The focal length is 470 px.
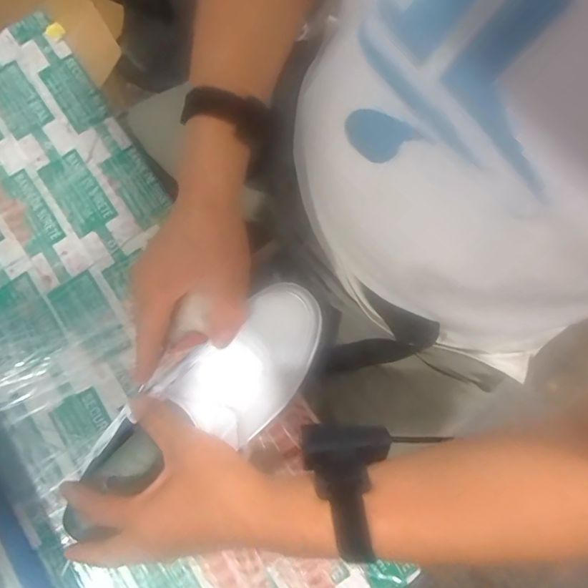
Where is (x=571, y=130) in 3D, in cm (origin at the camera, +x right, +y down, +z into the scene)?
(12.7, -7.5, 21.4)

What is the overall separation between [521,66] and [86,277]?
48.6 centimetres

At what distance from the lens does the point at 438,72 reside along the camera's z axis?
0.255 meters

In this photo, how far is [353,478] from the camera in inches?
12.44

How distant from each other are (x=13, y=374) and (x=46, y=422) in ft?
0.219

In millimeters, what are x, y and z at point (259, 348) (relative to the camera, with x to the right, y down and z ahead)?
(-34, 53, 459)

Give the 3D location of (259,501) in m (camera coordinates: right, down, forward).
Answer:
(-0.024, 0.141, 0.318)

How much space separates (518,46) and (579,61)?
3.0 cm

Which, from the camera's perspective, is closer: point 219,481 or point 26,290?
point 219,481

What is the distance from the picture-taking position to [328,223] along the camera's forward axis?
43.9cm

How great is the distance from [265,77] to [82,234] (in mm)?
315

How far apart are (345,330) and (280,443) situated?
149 millimetres

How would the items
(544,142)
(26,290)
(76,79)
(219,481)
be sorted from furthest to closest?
(76,79) → (26,290) → (219,481) → (544,142)

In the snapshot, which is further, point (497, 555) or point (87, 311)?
point (87, 311)

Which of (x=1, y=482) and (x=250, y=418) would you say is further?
(x=1, y=482)

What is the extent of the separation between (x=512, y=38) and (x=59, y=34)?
24.58 inches

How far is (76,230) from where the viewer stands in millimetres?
558

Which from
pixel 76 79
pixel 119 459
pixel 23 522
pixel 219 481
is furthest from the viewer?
pixel 76 79

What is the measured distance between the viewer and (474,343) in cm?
47.2

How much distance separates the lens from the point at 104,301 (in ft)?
1.774

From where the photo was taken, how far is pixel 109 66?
87.8 cm

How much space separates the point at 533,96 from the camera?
22.4 centimetres

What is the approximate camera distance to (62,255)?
55.0 cm
